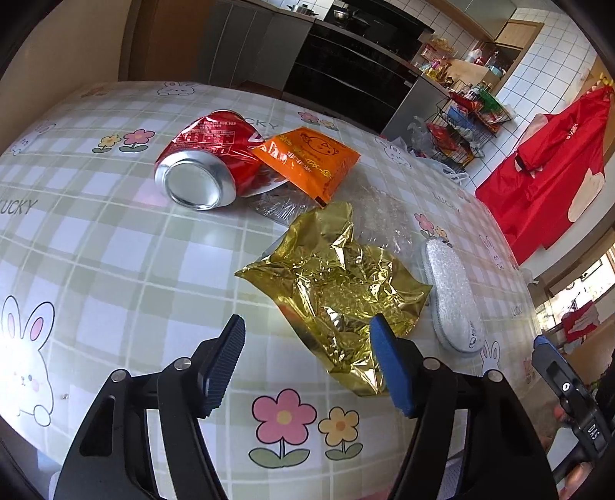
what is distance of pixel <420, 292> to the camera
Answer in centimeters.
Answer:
18.4
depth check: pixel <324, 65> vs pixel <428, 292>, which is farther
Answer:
pixel <324, 65>
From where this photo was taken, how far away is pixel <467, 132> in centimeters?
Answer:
105.5
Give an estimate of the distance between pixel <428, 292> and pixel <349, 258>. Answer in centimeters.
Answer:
8.0
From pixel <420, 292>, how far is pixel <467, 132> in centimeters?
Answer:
147.8
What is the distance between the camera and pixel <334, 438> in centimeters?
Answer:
12.1
